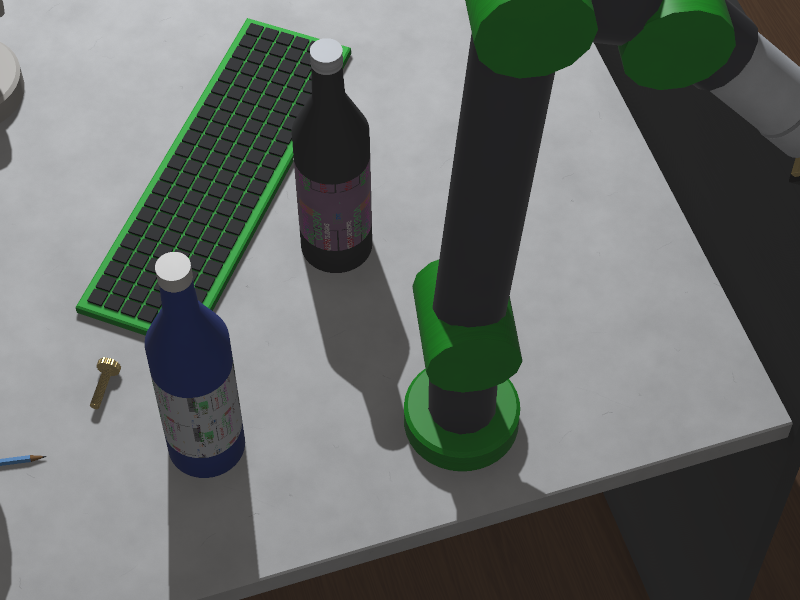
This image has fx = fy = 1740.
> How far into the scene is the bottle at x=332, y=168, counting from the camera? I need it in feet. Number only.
5.5
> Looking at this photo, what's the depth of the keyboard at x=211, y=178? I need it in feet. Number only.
6.1
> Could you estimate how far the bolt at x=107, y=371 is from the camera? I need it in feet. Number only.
5.7
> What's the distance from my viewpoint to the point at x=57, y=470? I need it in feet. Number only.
5.5
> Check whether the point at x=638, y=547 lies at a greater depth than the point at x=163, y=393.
yes
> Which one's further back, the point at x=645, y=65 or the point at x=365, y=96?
point at x=365, y=96
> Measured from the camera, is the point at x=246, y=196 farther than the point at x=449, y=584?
no
